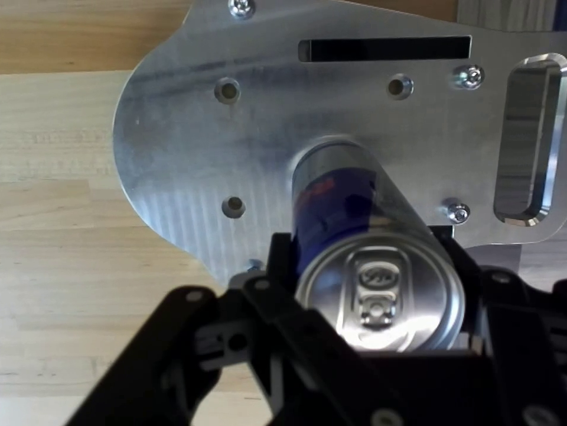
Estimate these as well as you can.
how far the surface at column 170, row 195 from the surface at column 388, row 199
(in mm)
152
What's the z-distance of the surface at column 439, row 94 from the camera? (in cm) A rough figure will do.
25
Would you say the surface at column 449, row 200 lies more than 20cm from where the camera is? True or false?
true
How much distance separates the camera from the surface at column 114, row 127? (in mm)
254
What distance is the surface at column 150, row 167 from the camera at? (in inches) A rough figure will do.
10
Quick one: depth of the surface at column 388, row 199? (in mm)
161
